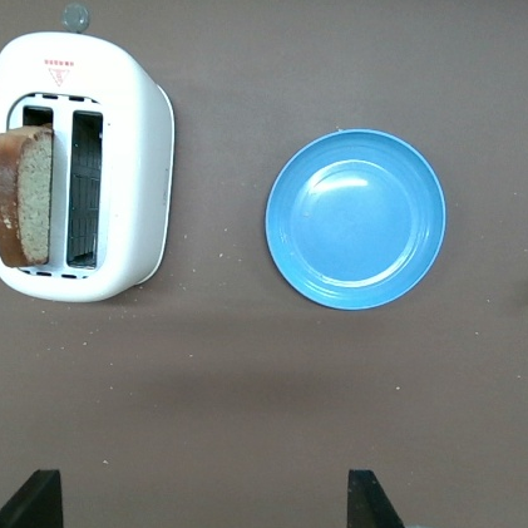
Input: Which side should I shove the toaster from, left or right, so it slides out of the frame across the closer side edge?
Output: right
Input: Sideways bump of the toaster with the gripper: trailing edge is left or right, camera view?
Output: right
